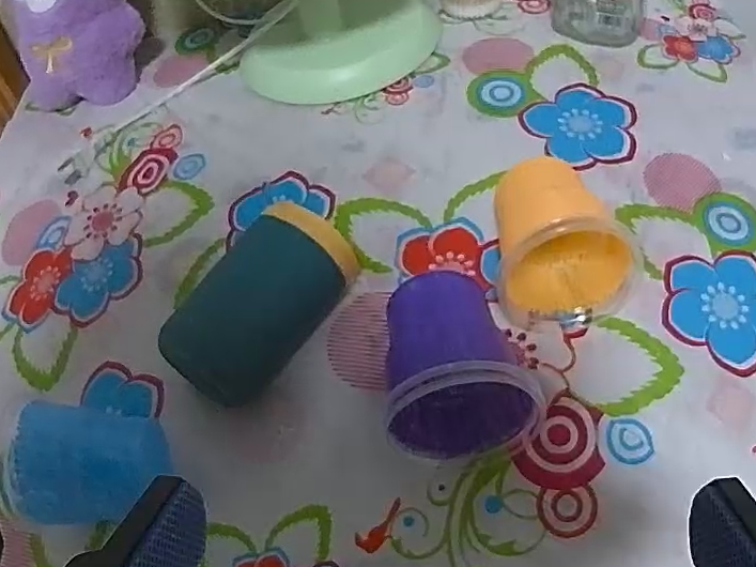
Input: Not the length, the width: how wide is the purple cup near 452,371, in m?
Output: Something like 0.063m.
Input: Report the point-to-point distance between the blue cup near 83,462 and the purple cup near 452,371. I need it in m.
Output: Estimated: 0.186m.
Input: Depth reading at the purple cup near 452,371, in m?
Output: 0.273m or so.
Input: Please tell me how long the purple cup near 452,371 is. I need it in m.
Output: Roughly 0.093m at its longest.
